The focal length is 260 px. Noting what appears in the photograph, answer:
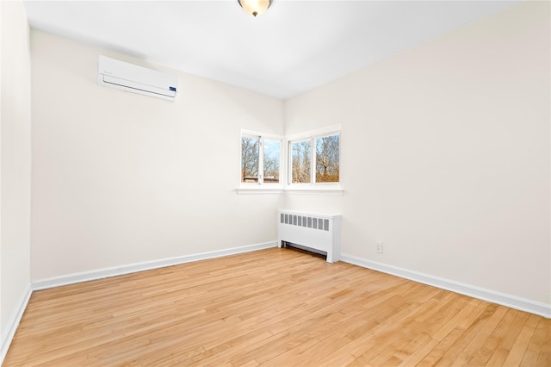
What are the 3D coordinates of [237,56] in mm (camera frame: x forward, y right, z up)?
(3115, -466, 1546)

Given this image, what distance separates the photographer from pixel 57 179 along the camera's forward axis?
8.61ft

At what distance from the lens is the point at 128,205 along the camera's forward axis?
3059mm

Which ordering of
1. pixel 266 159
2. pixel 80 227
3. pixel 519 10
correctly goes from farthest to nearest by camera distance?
pixel 266 159 > pixel 80 227 > pixel 519 10

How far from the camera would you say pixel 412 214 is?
9.41 feet

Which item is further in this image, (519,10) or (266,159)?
(266,159)

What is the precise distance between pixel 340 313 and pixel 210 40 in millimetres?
2957

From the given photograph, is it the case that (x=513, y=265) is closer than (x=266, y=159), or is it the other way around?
(x=513, y=265)

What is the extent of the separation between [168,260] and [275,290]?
161cm

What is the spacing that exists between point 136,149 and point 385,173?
3.05 m

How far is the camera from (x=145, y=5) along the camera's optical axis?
2.25 m

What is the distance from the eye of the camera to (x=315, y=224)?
3756 mm

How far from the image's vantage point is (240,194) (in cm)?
405

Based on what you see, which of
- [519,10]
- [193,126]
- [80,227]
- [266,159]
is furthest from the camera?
[266,159]

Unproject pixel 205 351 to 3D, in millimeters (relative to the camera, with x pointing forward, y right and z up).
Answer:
(1570, -431, -1028)

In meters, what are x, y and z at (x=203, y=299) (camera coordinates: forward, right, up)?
(2.32, -0.65, -1.05)

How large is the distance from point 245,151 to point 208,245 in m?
1.62

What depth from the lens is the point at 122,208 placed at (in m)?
3.01

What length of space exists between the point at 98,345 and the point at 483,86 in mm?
3683

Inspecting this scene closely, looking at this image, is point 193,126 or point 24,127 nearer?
point 24,127

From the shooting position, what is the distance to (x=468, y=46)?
8.10ft

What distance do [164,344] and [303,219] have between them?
8.64ft

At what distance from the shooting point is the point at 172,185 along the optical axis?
3.38 metres
